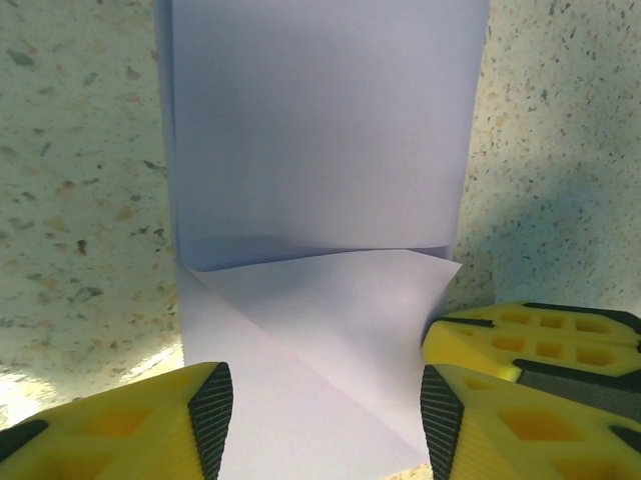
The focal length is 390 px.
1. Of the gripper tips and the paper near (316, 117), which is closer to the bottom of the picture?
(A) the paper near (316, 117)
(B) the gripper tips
(B) the gripper tips
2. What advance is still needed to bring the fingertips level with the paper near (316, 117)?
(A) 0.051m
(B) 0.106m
(A) 0.051m
